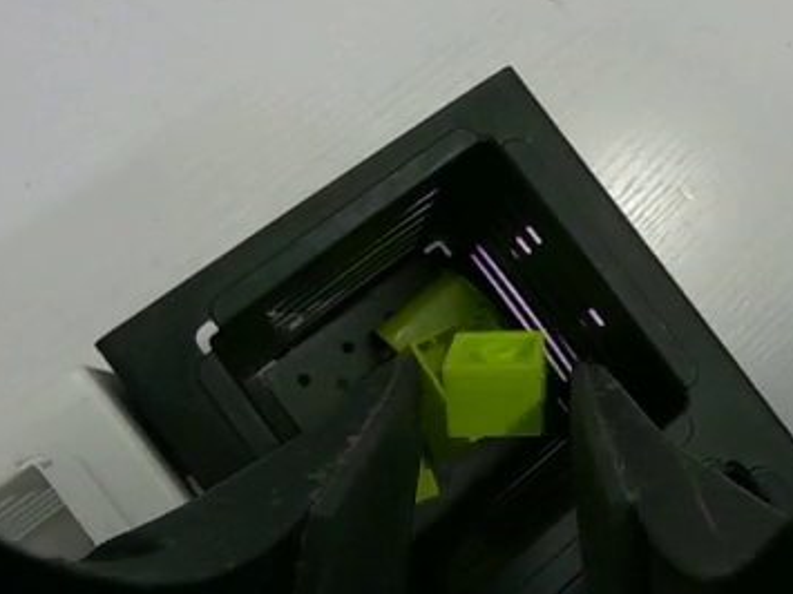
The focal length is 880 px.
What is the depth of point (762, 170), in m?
0.358
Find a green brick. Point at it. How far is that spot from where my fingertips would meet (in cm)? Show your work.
Where the fingertips would meet: pixel (491, 382), depth ≈ 14.9 cm
Green brick: pixel (494, 371), depth ≈ 13.8 cm
Forward = object depth - fingertip depth = 13.8 - 14.9 = -1.1 cm
Right of the fingertips ≈ 0.1 cm
Down from the fingertips ≈ -0.3 cm
Total distance = √(forward² + right² + down²) = √((-1.1)² + 0.1² + (-0.3)²) = 1.1 cm
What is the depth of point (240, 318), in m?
0.185
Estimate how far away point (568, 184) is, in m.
0.199
